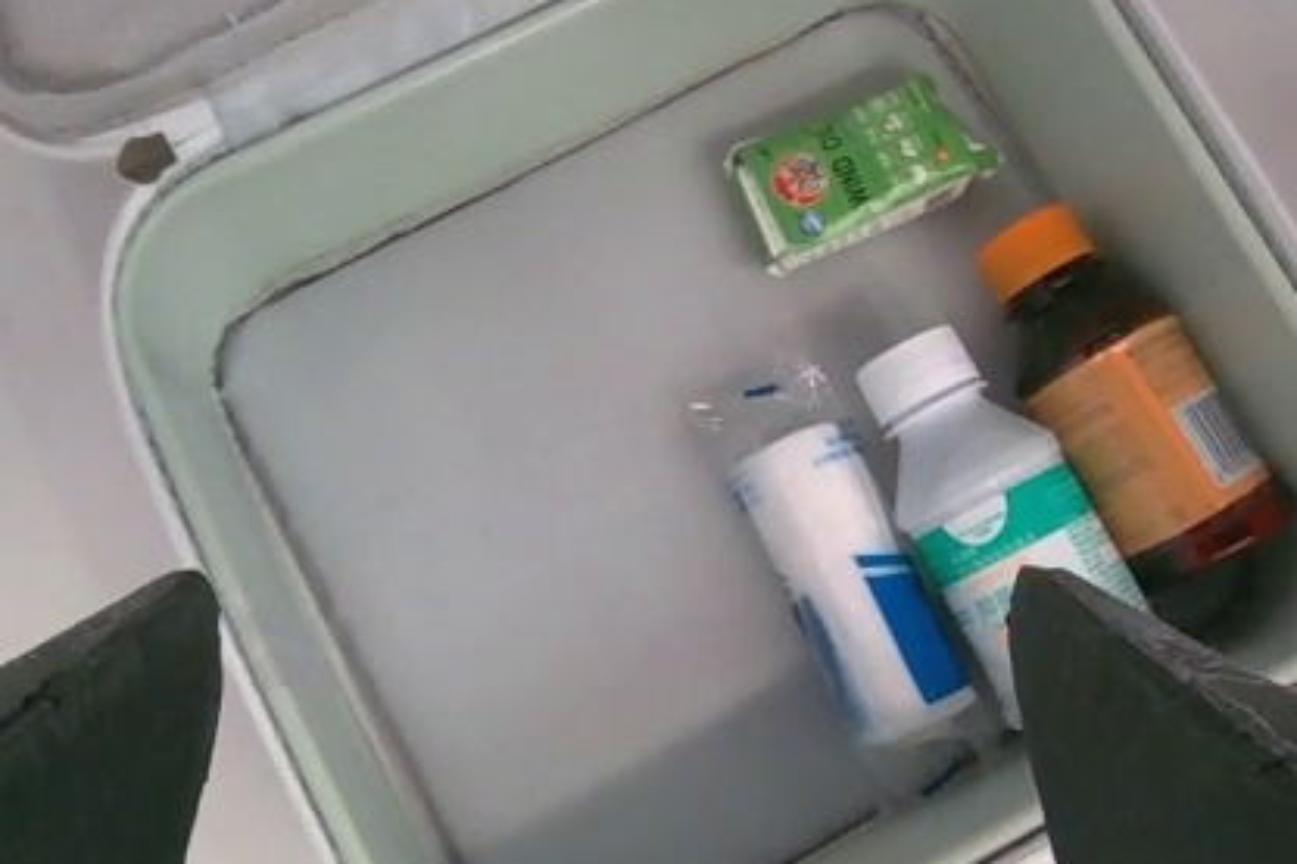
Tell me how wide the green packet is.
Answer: 3.3 cm
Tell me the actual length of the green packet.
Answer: Approximately 6.3 cm.
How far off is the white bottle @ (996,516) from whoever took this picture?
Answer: Close to 32.6 cm.
